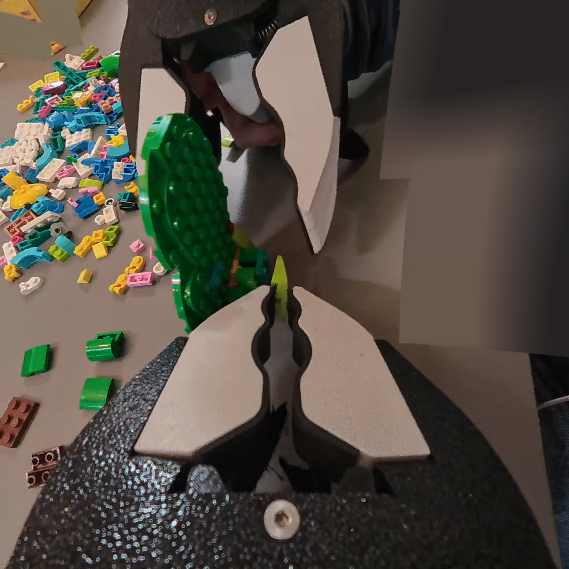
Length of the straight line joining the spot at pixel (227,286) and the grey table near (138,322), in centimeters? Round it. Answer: 7 cm
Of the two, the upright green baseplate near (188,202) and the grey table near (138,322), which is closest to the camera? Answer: the upright green baseplate
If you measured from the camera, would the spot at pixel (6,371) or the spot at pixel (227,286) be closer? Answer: the spot at pixel (227,286)
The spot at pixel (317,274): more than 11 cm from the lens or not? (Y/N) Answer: Y
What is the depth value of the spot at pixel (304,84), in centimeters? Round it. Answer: 13 cm
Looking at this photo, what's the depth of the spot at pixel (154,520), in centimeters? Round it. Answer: 5 cm
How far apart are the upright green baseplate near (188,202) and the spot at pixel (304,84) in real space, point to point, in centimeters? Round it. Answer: 7 cm
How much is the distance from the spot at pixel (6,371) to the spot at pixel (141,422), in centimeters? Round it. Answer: 18 cm
